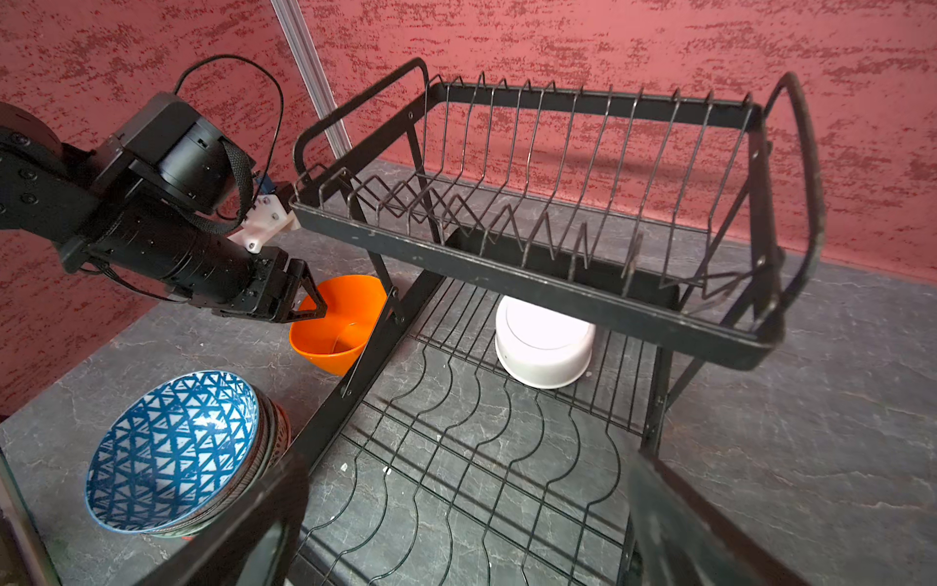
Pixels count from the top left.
**Determine whether the orange bowl at pixel (330, 340) is within 0.8 m of the end-effector fingertips. (yes/no)**
Yes

**Guess how far the dish rack at pixel (466, 470) is from the lens. Reply in plain English.**
It's 0.312 m away.

**What's the straight-line gap from fingertip to the blue triangle-patterned bowl at pixel (173, 448)? Reply in plain English.**
Distance is 0.340 m.

